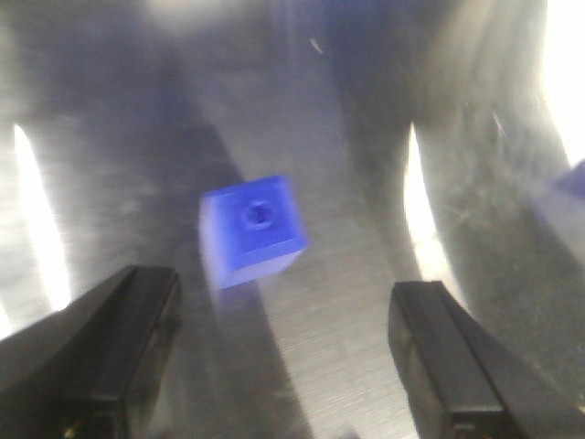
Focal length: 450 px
Input: what depth is the point at (43, 247) at
Output: 276 mm
Input: How far is the point at (484, 324) from where the picture was taken?
Output: 321 mm
Input: Taking the point at (196, 227) as the reference, how far behind it is the point at (375, 139) in depth?
Output: 55 mm
Input: Tell me how far into the scene the point at (519, 315) sits, measured from the camera.
Output: 330 mm
